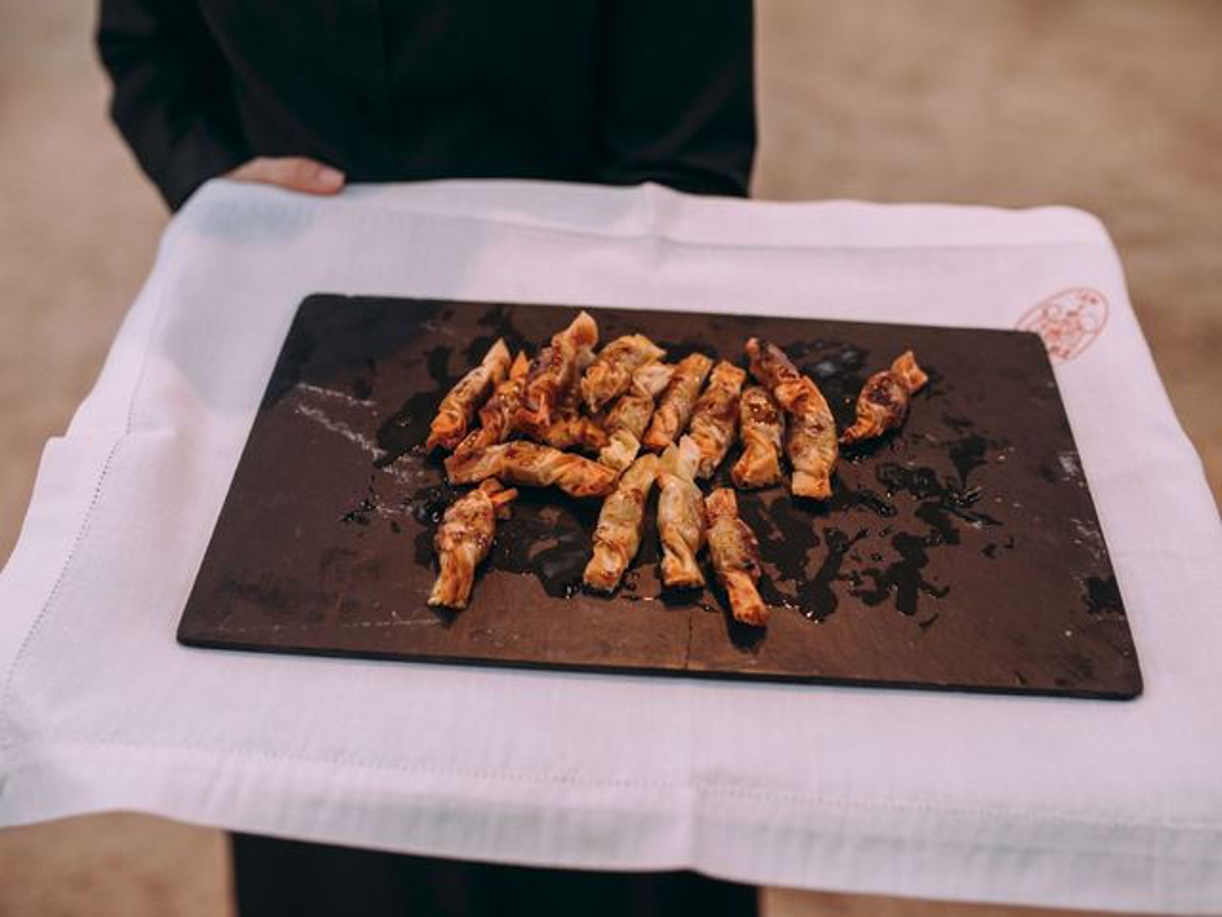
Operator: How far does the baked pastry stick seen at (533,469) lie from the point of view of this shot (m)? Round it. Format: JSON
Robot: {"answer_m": 0.73}
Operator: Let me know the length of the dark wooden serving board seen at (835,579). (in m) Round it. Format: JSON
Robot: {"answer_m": 0.38}
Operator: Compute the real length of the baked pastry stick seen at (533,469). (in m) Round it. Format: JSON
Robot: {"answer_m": 0.08}
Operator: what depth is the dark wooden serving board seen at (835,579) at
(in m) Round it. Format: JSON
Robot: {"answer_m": 0.71}
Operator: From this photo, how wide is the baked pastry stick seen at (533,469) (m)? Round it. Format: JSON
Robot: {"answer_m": 0.02}
